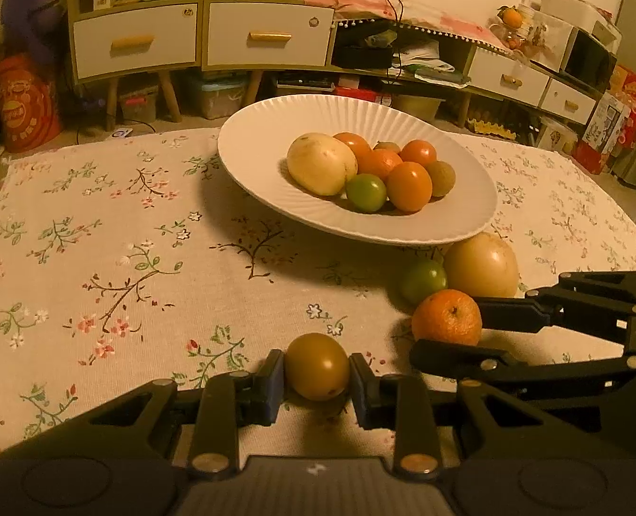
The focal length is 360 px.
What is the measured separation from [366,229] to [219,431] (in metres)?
0.147

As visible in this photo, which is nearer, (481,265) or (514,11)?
(481,265)

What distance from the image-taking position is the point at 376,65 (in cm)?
100.4

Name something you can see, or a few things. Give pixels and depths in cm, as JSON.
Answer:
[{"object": "brown fruit", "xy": [317, 366], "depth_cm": 13.9}, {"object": "plate", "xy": [251, 145], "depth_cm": 24.7}]

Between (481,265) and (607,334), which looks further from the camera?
(481,265)

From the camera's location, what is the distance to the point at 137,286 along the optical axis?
17.7 centimetres

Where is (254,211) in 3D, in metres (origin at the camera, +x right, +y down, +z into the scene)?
(-0.043, -0.032, 0.237)

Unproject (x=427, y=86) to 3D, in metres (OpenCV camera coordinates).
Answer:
(0.396, -0.631, 1.134)

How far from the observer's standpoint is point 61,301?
0.158 m

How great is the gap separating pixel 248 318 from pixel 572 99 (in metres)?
1.854

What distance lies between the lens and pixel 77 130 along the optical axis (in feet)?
3.031

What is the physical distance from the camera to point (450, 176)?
0.242 meters

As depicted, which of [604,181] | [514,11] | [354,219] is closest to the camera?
[354,219]

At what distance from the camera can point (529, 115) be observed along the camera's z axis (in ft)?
4.323

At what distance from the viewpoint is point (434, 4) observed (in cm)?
112.2

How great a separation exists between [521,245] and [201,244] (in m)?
0.248

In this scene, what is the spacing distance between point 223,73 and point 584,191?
99.5 cm

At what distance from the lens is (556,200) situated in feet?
1.127
